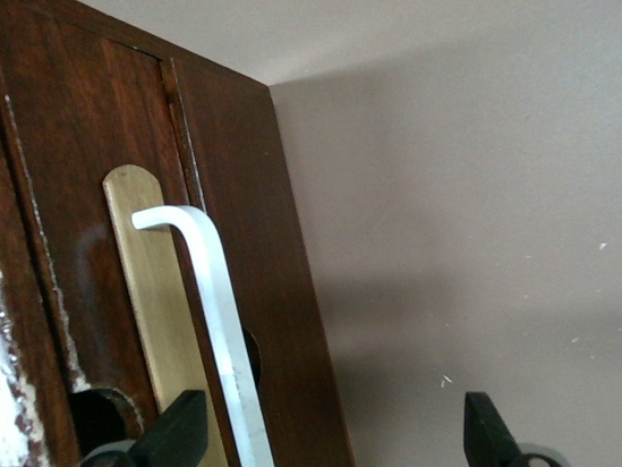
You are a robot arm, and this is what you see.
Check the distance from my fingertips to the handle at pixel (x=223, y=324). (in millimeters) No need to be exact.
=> roughly 56mm
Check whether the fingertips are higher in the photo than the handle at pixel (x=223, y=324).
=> no
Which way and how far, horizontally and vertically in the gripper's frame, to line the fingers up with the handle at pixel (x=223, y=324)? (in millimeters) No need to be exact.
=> left by 45mm; up by 31mm
